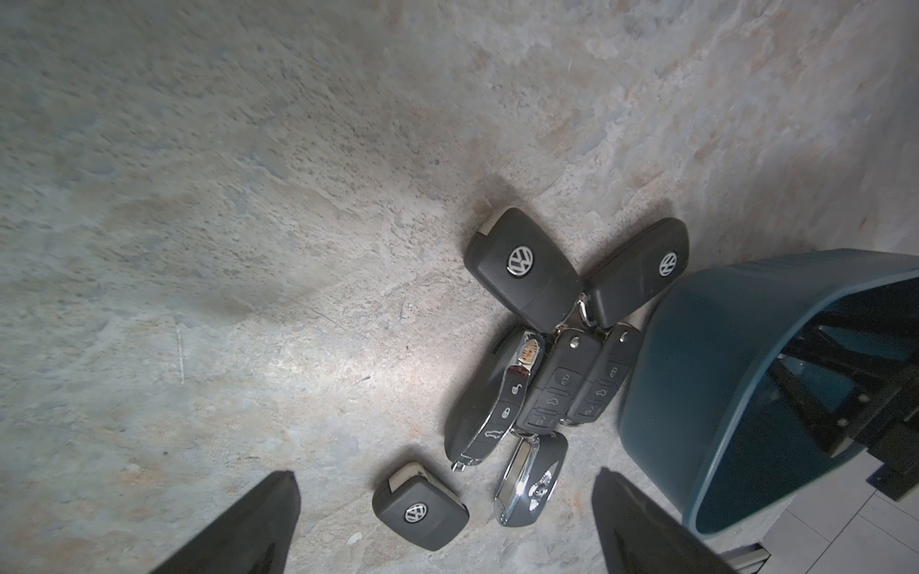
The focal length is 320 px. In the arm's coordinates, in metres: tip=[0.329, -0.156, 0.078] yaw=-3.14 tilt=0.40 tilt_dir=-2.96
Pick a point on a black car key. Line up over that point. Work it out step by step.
Black car key: at (515, 259)
Going straight down, the gripper lands at: (393, 363)
Gap right in the image ≈ 0.050 m
Gap up in the image ≈ 0.046 m
Image right, in the arm's axes = (cos(yaw), sin(yaw)) = (cos(-3.14), sin(-3.14)) = (-1.000, -0.002)
Image up, in the arm's axes = (-sin(yaw), cos(yaw)) = (0.002, -1.000)
Move = gap right × image right + gap up × image up = 0.050 × (-1.000, -0.002) + 0.046 × (0.002, -1.000) = (-0.050, -0.046) m
Target = tip + move = (0.329, -0.156) + (-0.050, -0.046) = (0.279, -0.202) m
Length of the move = √((-0.050)² + (-0.046)²) = 0.068 m
Already lined up (within 0.02 m)? 0.068 ≥ 0.02, so no
